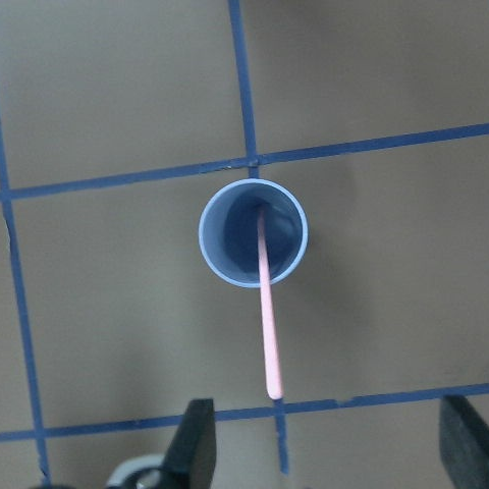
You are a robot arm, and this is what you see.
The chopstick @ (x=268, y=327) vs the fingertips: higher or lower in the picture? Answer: Higher.
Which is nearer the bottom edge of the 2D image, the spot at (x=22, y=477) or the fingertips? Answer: The spot at (x=22, y=477).
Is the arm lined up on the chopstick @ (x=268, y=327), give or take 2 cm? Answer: nope
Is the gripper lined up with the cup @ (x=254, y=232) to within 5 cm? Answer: nope
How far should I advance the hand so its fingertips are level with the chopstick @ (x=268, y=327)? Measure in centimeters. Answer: Roughly 18.1 cm.
